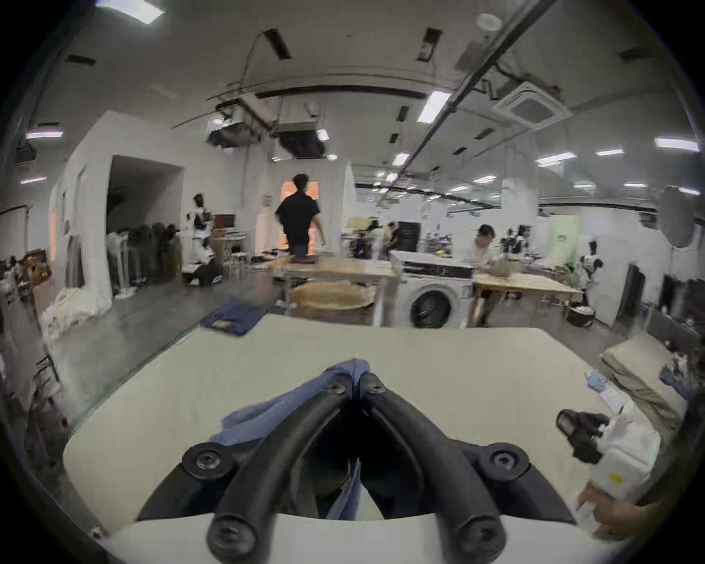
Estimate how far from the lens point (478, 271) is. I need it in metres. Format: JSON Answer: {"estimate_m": 1.850}
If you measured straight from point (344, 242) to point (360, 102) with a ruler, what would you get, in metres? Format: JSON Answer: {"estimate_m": 5.491}
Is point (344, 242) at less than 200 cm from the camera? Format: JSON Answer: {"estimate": false}
